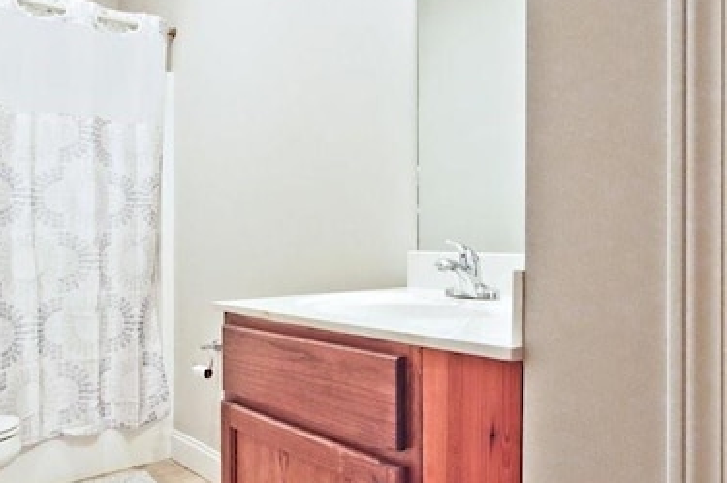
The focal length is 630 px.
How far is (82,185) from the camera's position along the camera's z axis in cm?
267

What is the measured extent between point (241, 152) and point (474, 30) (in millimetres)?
1126

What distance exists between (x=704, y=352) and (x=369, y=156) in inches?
52.7

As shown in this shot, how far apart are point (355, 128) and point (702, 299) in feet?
4.58

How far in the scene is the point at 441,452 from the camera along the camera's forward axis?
3.18 ft

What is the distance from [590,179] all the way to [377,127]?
116cm

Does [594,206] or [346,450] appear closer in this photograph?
[594,206]

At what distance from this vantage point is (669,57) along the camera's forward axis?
0.73 metres

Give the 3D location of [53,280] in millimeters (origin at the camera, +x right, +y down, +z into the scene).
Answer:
(-1283, 161, 2601)

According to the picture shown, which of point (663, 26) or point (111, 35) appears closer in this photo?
point (663, 26)

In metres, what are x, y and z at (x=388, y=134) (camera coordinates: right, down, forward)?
(0.08, -0.32, 1.88)

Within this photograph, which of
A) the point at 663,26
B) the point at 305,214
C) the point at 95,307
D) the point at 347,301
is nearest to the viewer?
the point at 663,26

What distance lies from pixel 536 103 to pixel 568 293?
264 mm

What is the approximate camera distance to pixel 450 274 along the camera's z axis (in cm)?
168

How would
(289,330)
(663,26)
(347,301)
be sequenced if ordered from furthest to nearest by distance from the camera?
(347,301) > (289,330) > (663,26)

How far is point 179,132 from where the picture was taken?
2901 millimetres

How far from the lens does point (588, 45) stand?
32.0 inches

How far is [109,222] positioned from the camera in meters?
2.74

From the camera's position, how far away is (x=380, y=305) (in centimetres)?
151

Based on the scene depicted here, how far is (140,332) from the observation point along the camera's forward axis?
2.83 meters

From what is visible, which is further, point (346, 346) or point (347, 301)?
point (347, 301)

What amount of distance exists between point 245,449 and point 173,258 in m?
1.73

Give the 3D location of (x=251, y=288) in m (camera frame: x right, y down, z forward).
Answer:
(-0.43, 0.18, 2.39)
